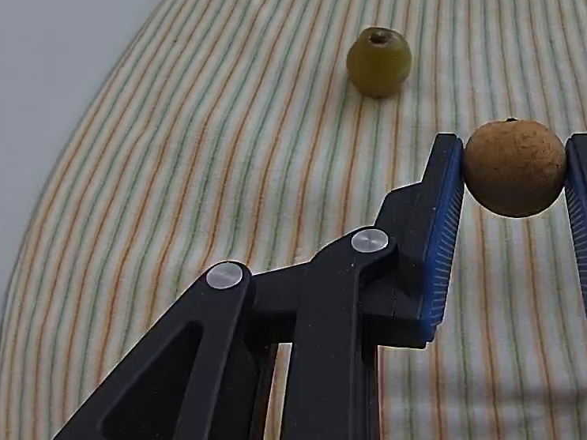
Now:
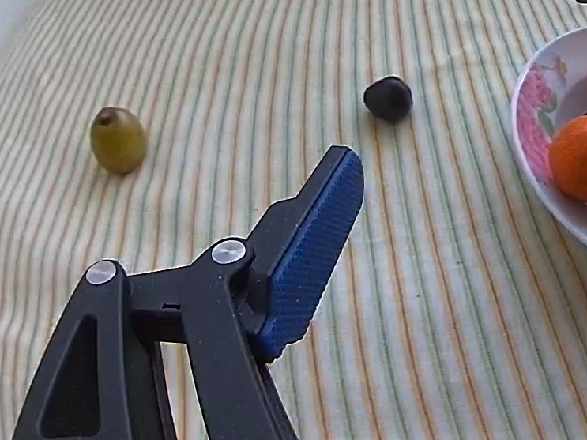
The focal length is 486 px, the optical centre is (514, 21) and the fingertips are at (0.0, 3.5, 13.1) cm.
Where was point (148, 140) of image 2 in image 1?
[410, 64]
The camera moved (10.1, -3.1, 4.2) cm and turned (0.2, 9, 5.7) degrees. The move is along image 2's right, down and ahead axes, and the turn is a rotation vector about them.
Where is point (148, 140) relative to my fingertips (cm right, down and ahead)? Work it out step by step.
Same point in image 1: (410, 64)
Lens distortion: too large to triangulate
Depth ≈ 19.5 cm
Right of the camera ≈ -19.2 cm
Down from the camera ≈ 6.2 cm
Offset = (right, down, depth) - fingertips = (-19.2, 6.2, 19.5) - (0.0, 3.5, 13.1) = (-19.2, 2.7, 6.4) cm
Would closing now pinch that exact spot? no
